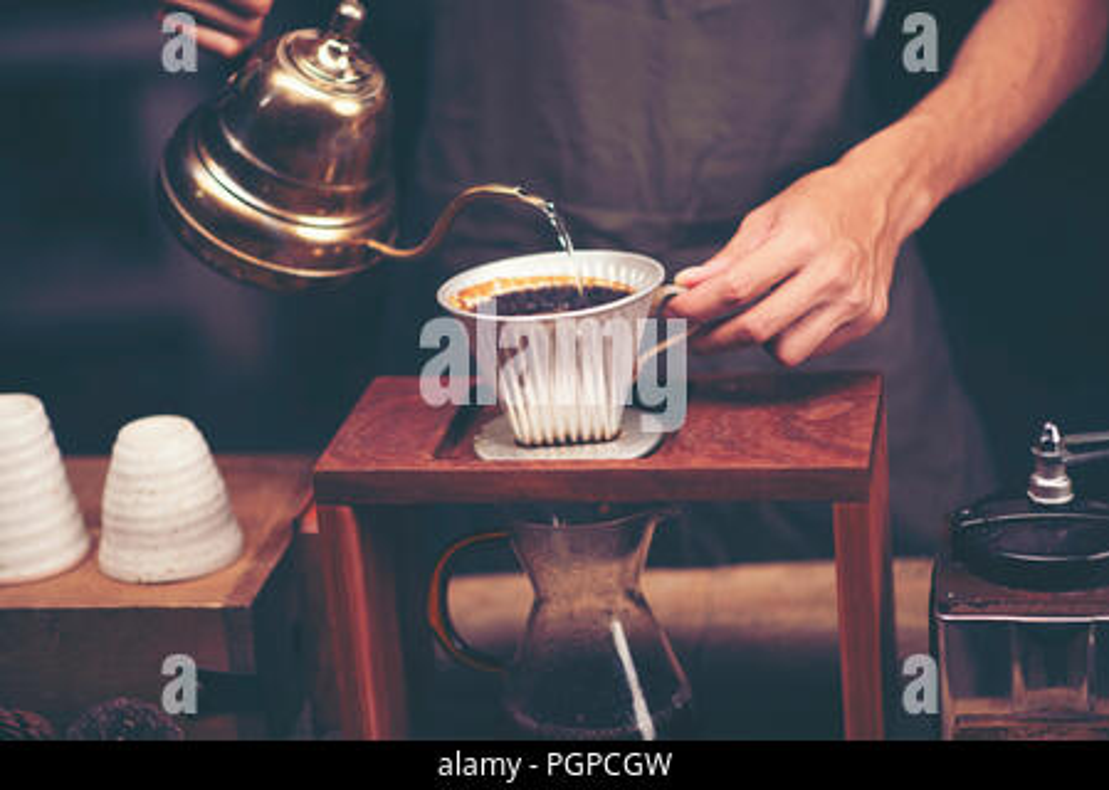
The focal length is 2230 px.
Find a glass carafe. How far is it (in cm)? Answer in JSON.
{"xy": [581, 635], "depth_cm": 119.8}
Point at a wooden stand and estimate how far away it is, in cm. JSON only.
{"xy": [687, 467], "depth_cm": 114.2}
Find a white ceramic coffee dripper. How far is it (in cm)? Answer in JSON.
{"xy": [561, 346], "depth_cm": 113.9}
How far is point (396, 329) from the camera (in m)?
1.632
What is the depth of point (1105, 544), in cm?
111.7
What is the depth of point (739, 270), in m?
1.213
